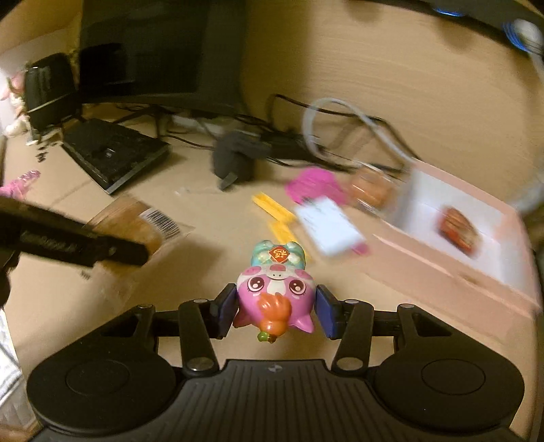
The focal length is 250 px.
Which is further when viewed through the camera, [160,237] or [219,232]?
[219,232]

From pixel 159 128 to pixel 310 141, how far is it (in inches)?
14.29

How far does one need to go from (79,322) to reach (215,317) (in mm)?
204

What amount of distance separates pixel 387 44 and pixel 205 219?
1.213 ft

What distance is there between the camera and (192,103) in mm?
359

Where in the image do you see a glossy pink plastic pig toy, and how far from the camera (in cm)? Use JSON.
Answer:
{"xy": [274, 291], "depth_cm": 12.3}

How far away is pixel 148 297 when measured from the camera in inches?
8.74

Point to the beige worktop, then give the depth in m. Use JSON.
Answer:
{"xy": [348, 284], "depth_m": 0.248}

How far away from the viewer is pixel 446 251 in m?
0.283

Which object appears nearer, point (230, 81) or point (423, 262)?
point (423, 262)

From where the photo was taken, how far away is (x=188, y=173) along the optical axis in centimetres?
38.5

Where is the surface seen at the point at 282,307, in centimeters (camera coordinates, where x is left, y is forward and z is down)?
(-0.2, 11.8, 3.5)

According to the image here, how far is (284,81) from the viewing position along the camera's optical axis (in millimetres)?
405

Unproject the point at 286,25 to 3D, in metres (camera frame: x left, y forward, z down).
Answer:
(-0.015, 0.328, -0.362)

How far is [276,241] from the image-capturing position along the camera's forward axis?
0.289m

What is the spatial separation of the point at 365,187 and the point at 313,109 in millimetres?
146

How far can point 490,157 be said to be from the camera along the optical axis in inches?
10.99

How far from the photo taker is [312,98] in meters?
0.400

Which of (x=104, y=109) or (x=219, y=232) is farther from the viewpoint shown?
(x=104, y=109)
